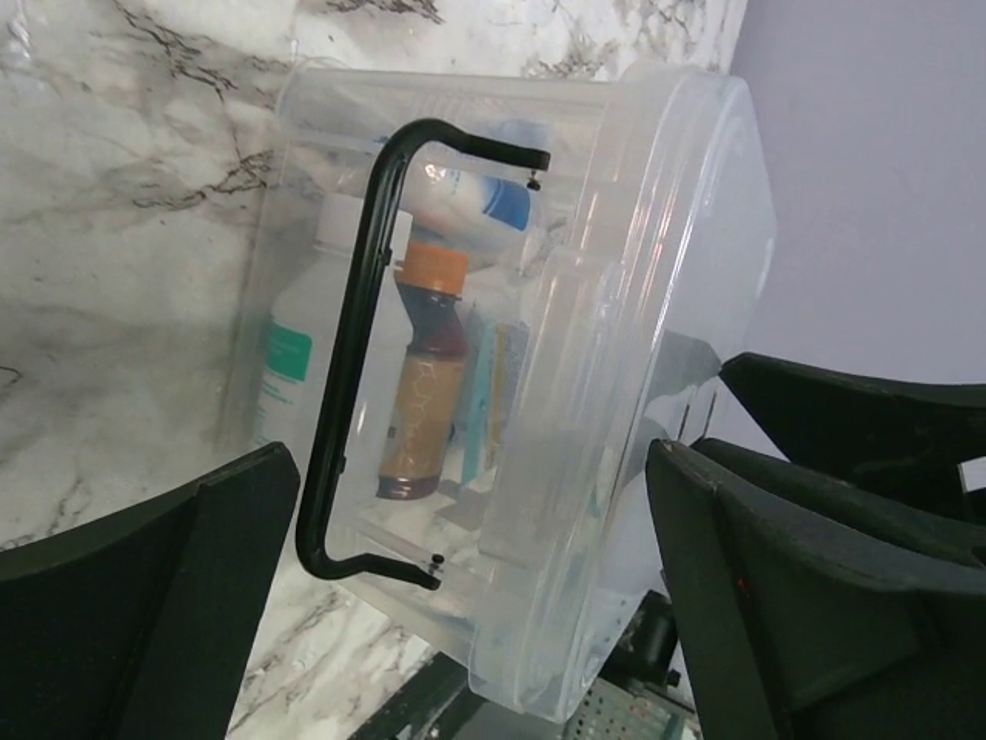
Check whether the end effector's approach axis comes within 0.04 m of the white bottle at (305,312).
No.
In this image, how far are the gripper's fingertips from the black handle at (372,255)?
0.055 m.
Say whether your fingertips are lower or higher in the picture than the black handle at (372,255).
Lower.
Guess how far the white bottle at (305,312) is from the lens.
0.186 m.
